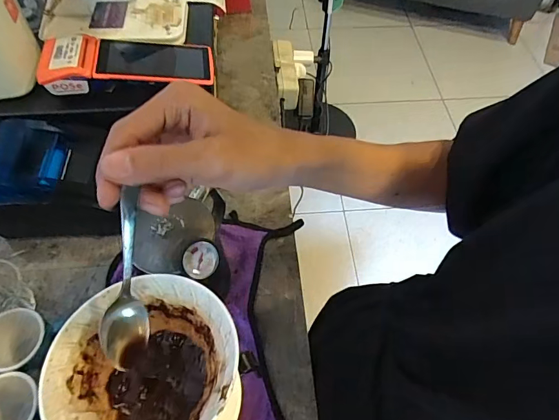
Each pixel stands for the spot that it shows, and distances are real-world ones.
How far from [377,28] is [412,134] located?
0.743m

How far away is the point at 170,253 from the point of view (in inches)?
15.69

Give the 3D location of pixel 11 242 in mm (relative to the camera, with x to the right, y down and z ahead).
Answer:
(-355, 43, 549)

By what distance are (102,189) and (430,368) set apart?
0.818 feet

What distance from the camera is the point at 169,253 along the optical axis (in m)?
0.398

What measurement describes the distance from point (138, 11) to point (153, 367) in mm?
550

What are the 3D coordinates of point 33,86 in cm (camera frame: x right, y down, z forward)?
(-32.5, -16.3, 53.8)

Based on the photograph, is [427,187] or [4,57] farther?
[4,57]

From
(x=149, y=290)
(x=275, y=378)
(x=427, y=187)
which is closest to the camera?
(x=149, y=290)

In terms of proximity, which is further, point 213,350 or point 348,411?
point 348,411

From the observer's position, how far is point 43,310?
19.92 inches

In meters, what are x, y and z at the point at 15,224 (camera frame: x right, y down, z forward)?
(-0.331, 0.018, 0.519)

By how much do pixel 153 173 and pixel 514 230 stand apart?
22.6 centimetres

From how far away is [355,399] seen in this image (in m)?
0.393

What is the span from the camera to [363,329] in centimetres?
40.6

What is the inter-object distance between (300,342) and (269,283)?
8.0 cm

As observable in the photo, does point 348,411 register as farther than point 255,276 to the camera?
No

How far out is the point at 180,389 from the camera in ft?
0.924

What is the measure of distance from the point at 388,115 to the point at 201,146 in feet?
5.992

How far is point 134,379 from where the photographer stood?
28.6cm

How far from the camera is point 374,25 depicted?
7.314 ft

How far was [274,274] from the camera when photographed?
0.533 m

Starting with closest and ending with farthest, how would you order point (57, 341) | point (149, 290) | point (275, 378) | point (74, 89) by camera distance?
point (57, 341), point (149, 290), point (275, 378), point (74, 89)
